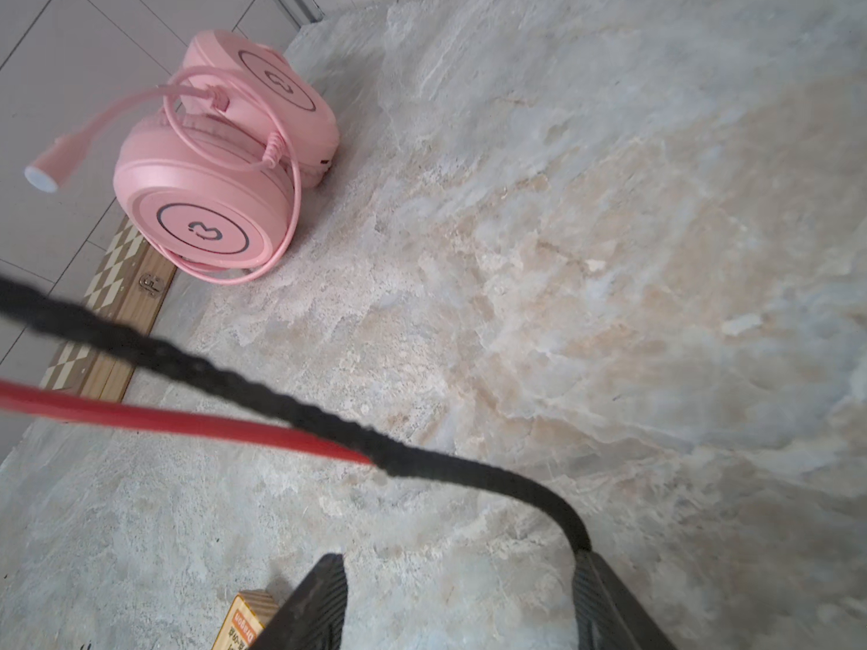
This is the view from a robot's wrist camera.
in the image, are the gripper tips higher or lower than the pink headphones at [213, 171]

Lower.

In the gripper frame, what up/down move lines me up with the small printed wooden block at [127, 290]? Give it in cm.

Down by 2.9 centimeters.

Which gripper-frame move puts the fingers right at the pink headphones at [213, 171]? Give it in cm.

Left by 13.5 centimeters, up by 7.2 centimeters, forward by 18.3 centimeters.

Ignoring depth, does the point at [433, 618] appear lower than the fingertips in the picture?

Yes.

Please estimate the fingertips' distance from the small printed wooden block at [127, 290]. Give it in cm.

41.7 centimeters.

